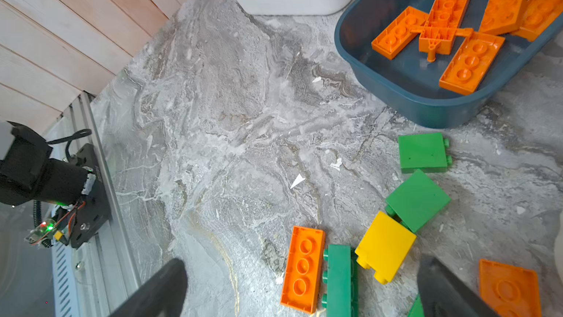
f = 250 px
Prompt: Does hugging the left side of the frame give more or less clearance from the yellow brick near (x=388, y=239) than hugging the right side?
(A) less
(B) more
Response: B

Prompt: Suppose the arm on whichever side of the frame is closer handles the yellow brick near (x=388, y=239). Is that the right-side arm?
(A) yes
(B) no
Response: A

